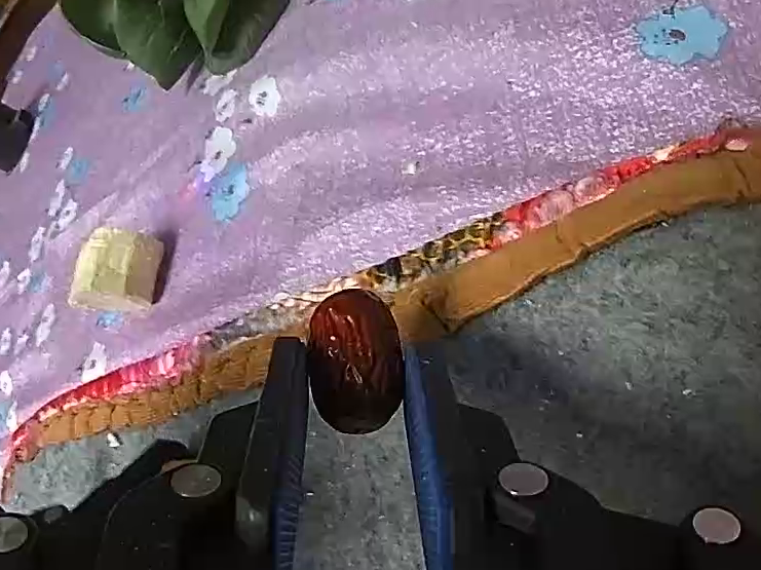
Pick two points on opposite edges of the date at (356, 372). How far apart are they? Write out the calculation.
Physical span: about 2.9 cm
Opposite edges: (349, 288), (362, 434)
Span in pixels = sqrt((362 - 349)^2 + (434 - 288)^2) = 147 px
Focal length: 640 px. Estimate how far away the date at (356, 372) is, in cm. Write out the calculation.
Distance = focal length * physical span / span in pixels = 640 * 2.9 / 147 = 12.6 cm
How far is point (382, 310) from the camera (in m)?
0.12
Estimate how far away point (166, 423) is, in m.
0.21
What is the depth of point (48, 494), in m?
0.25
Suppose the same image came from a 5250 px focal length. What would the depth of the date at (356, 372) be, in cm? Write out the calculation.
Distance = focal length * physical span / span in pixels = 5250 * 2.9 / 147 = 103.6 cm
